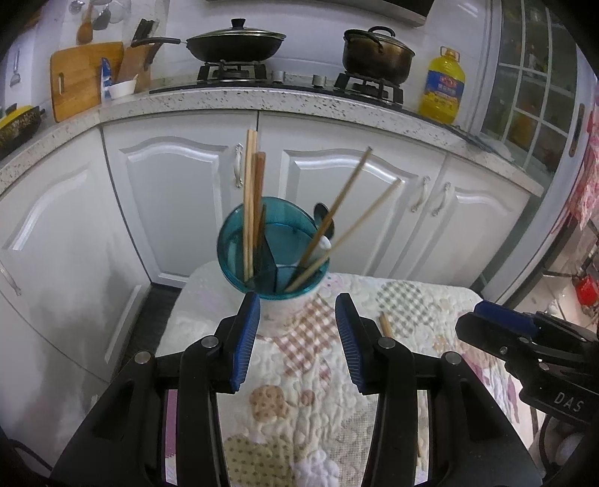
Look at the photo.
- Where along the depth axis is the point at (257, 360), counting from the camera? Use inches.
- It's about 10.4 in away.
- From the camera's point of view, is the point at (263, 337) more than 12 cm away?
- Yes.
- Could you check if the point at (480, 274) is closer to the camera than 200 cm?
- Yes.
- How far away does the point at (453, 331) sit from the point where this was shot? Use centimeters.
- Maybe 31.4 cm.
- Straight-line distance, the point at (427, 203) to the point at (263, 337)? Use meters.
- They're about 0.518 m apart.
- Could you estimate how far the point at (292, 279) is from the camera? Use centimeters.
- About 25.8 cm from the camera.
